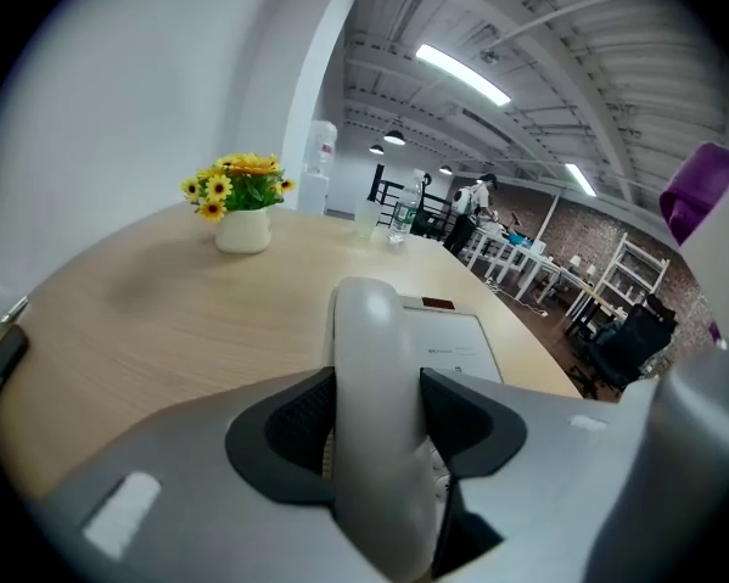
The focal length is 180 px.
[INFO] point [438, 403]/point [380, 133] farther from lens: Point [380, 133]
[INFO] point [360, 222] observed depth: 524 millimetres
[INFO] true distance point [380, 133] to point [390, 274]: 6258 millimetres
